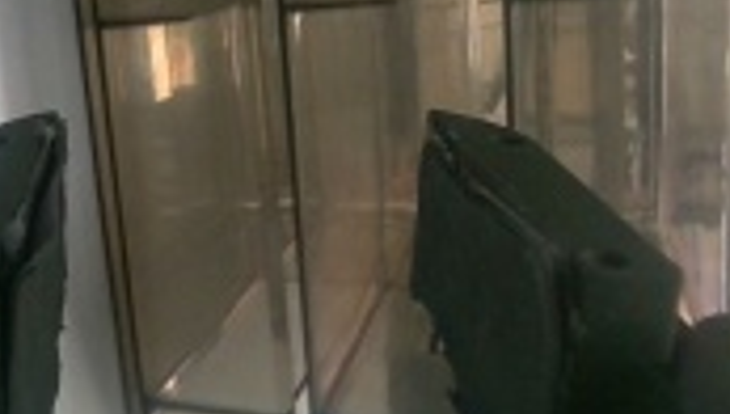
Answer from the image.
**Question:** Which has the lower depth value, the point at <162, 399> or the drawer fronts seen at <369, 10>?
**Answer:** The drawer fronts seen at <369, 10>

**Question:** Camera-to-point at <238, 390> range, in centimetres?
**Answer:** About 16.9 cm

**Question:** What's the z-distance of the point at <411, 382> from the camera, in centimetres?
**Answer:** About 15.8 cm

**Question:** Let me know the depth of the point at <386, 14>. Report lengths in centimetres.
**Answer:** About 14.0 cm

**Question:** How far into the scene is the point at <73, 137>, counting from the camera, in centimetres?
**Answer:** About 15.5 cm

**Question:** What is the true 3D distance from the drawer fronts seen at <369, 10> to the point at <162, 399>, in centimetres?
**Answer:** About 8.3 cm

